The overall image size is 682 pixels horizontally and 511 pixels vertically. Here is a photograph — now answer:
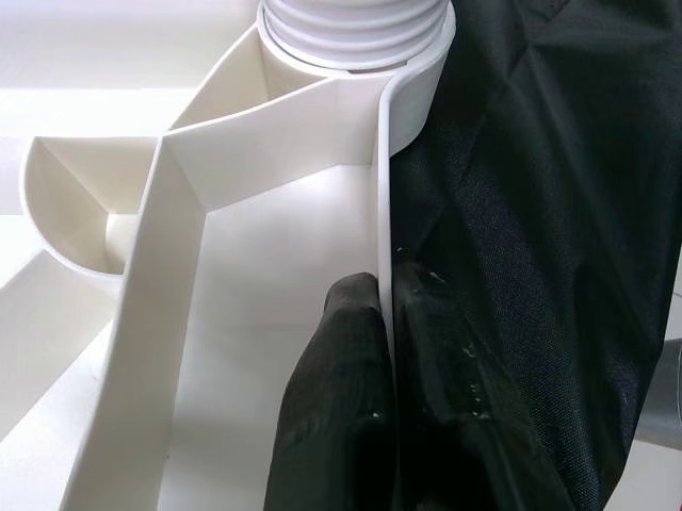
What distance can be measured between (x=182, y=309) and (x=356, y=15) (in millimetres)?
95

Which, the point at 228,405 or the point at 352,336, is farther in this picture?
the point at 228,405

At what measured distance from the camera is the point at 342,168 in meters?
0.154

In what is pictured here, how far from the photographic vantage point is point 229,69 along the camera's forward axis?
15.0cm

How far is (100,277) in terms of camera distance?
0.118 metres

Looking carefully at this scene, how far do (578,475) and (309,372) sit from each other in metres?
0.083

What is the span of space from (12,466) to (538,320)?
0.507ft

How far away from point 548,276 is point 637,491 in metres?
0.058

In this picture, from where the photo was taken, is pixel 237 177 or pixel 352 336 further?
pixel 237 177

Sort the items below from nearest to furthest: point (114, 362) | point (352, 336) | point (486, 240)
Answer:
point (352, 336)
point (114, 362)
point (486, 240)

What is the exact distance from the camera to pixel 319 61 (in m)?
0.118

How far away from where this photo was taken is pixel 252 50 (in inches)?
5.75

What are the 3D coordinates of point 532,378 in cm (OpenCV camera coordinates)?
(5.1, 3.3, 11.5)

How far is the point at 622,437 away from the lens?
0.353ft

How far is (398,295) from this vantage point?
76mm

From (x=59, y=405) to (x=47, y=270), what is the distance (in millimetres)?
41

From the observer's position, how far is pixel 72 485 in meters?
0.076

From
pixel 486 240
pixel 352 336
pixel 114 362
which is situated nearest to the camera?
pixel 352 336

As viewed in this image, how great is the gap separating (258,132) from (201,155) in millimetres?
20

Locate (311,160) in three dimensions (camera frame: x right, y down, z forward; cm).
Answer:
(-1.1, -3.4, 14.8)

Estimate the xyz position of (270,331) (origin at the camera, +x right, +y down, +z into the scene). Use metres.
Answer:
(-0.022, 0.022, 0.129)

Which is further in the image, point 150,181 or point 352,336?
point 150,181

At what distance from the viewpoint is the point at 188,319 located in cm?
12.9
